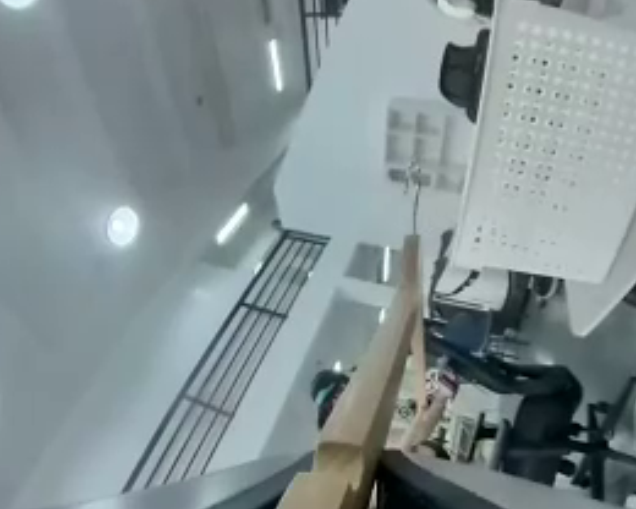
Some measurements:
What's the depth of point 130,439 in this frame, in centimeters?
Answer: I'd estimate 411.9 cm.
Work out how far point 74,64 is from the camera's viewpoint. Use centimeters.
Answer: Around 442.3 cm.
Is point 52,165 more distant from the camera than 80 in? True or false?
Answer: true
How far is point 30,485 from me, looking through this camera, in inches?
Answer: It's roughly 147.9 in from the lens.
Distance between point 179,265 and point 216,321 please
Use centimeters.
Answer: It's about 173.4 cm.
